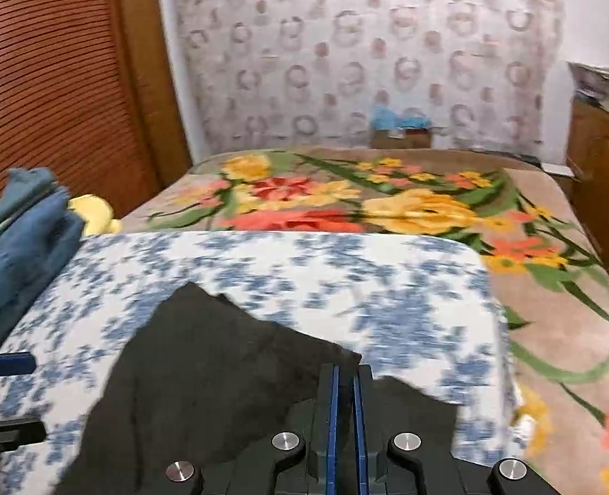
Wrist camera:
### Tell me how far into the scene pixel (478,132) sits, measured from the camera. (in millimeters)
1661 millimeters.

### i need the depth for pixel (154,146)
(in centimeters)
133.6 centimeters.

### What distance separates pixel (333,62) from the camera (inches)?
68.6 inches.

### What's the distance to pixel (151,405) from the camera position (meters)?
0.185 meters.

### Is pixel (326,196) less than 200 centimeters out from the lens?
Yes.

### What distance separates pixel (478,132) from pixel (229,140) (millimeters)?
1544 millimeters.

